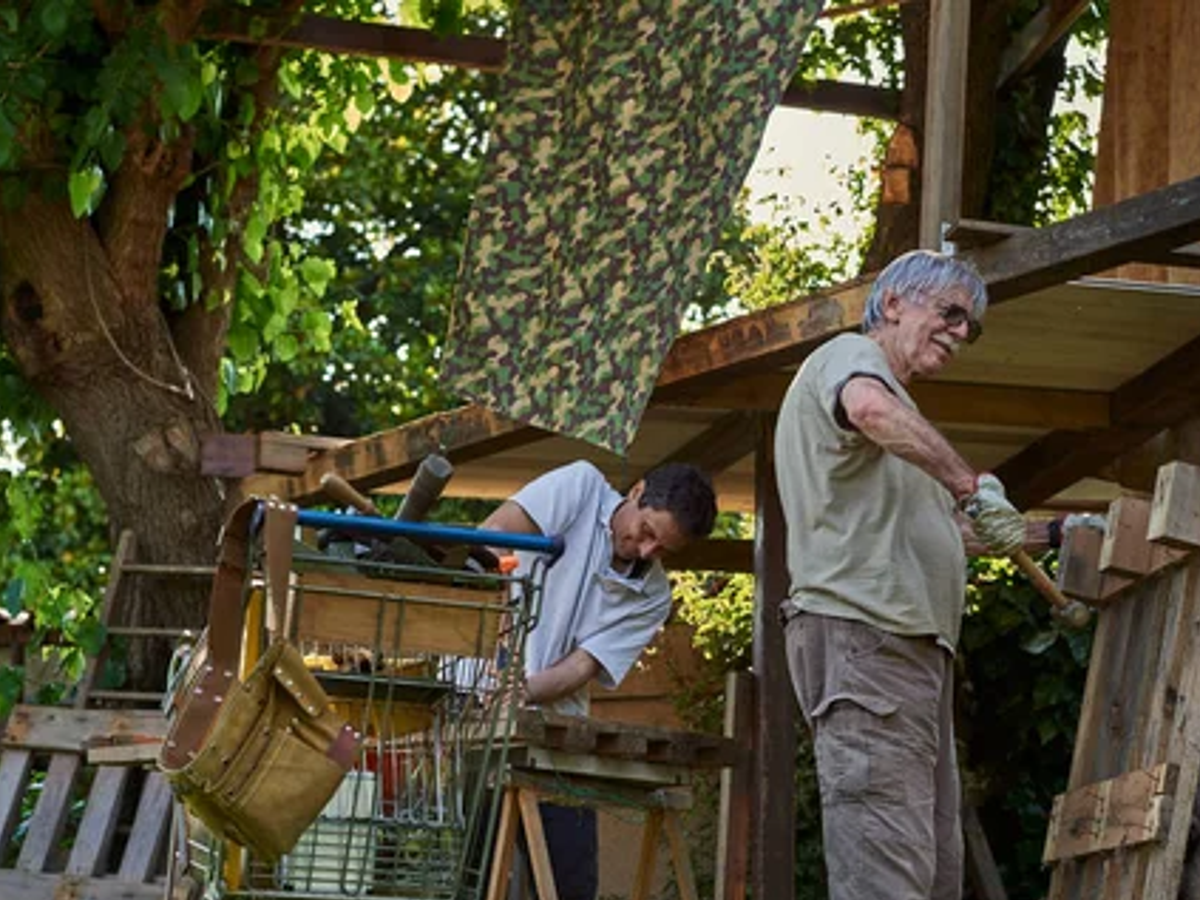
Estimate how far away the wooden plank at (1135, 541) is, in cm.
632.0
